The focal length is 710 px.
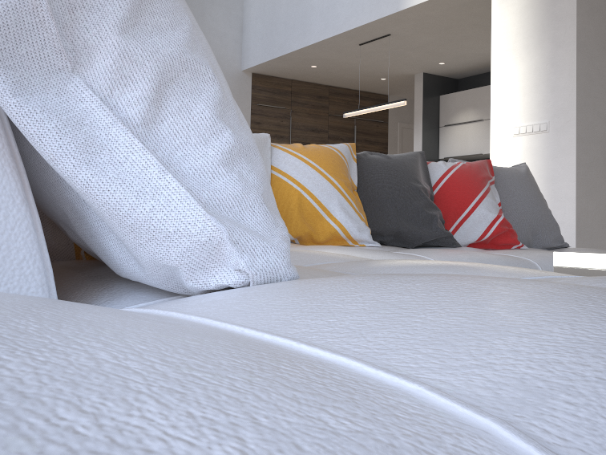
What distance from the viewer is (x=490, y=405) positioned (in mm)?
226

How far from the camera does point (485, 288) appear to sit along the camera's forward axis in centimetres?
42

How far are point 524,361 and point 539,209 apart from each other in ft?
10.2

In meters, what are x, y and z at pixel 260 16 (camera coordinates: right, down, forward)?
(-0.51, -2.53, 8.43)

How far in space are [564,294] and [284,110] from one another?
8.90 m

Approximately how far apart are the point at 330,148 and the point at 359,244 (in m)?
0.40

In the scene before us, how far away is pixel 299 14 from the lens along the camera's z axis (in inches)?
304

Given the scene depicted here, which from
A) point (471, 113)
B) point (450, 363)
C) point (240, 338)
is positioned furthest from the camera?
point (471, 113)

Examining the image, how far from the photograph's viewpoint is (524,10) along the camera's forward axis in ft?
16.9

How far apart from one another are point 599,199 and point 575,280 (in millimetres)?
4528

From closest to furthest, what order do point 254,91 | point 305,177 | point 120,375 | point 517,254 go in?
point 120,375
point 517,254
point 305,177
point 254,91

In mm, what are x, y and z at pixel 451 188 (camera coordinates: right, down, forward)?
(608, -158, 2910)

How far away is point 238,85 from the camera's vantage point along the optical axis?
28.8 ft

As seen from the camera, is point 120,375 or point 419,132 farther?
point 419,132

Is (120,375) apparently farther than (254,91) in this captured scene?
No

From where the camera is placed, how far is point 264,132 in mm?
8991

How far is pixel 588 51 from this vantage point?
487 centimetres

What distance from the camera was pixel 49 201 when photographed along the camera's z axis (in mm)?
659

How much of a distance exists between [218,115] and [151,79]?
0.22 ft

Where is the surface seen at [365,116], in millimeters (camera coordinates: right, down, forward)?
(880, -1548, 9896)

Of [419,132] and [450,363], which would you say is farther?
[419,132]

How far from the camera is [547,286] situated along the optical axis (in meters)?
0.44

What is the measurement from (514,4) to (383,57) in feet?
9.31
